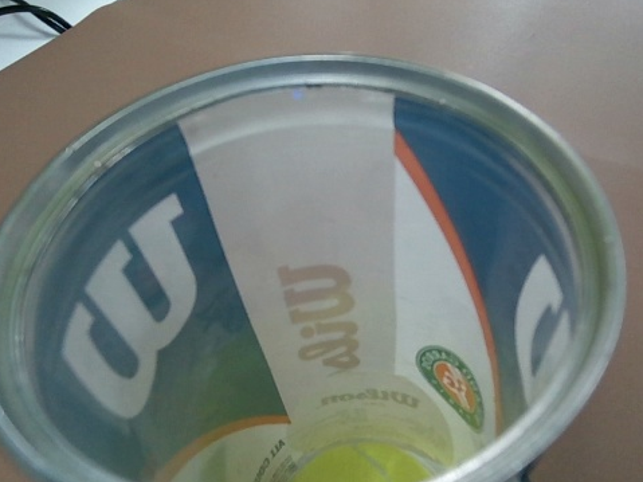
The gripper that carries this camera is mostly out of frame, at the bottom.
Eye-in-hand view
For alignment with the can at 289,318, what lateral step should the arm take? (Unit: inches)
0.9 inches left
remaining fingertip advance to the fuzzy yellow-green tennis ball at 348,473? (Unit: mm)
55 millimetres
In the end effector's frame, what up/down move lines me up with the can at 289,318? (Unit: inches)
1.8 inches up
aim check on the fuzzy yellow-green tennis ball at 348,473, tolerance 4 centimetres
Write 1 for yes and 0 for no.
1
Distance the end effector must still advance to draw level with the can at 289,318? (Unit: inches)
1.1 inches
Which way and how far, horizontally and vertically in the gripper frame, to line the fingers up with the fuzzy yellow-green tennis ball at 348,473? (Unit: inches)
0.2 inches left; 1.0 inches down
